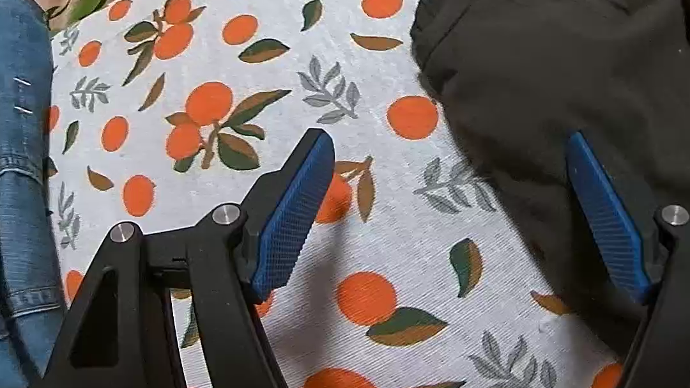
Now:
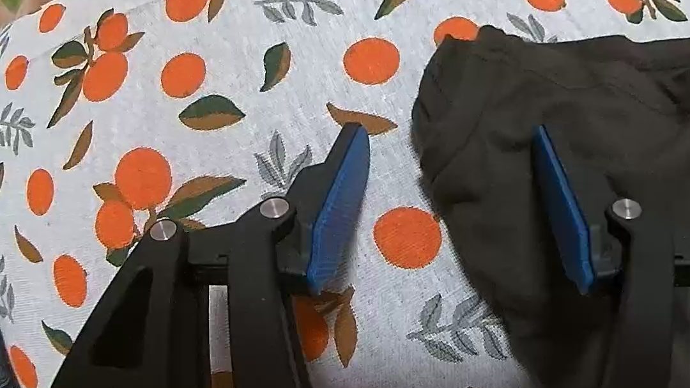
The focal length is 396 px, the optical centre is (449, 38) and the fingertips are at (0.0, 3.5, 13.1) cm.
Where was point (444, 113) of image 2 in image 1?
[429, 23]
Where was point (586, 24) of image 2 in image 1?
out of view
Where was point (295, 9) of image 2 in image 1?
out of view
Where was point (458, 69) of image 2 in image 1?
out of view
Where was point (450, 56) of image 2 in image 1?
out of view
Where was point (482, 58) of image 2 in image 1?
out of view
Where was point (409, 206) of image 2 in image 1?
[413, 95]
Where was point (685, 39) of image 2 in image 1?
out of view
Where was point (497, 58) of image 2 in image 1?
out of view
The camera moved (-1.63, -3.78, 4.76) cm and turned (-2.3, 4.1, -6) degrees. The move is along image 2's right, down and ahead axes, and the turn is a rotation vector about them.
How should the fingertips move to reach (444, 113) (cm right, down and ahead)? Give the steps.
Same point in image 1: (429, 23)
Lens distortion: small
With the camera's turn undone = (429, 23) rotated by (2.3, -4.1, 6) degrees = (403, 3)
Disparity in y = 3 - 113 = -110 px
Pixels from centre = 3 - 38 = -35 px
Depth = (focal length * move down - pixels from centre * move ahead) / disparity = (396 * (-3.78) - (-35) * 4.76) / (-110) = (-1496.88 - (-166.6)) / (-110) = -1330.28 / (-110) = 12.1 cm
Right of the camera = (x - centre x) * depth / focal length = (444 - 449) * 12.1 / 396 = -0.2 cm
Down from the camera = (y - centre y) * depth / focal length = (113 - 38) * 12.1 / 396 = 2.3 cm
Offset = (right, down, depth) - fingertips = (-0.2, 2.3, 12.1) - (0.0, 3.5, 13.1) = (-0.2, -1.2, -1.0) cm
Would the fingertips close on that exact spot? maybe
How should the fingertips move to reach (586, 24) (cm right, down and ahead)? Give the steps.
Same point in image 1: out of view, so can't triangulate
Depth by eye ~ 17.2 cm
Right of the camera ~ 6.2 cm
Down from the camera ~ -0.6 cm
Offset = (right, down, depth) - fingertips = (6.2, -0.6, 17.2) - (0.0, 3.5, 13.1) = (6.2, -4.1, 4.1) cm
Would the fingertips close on that exact spot? no
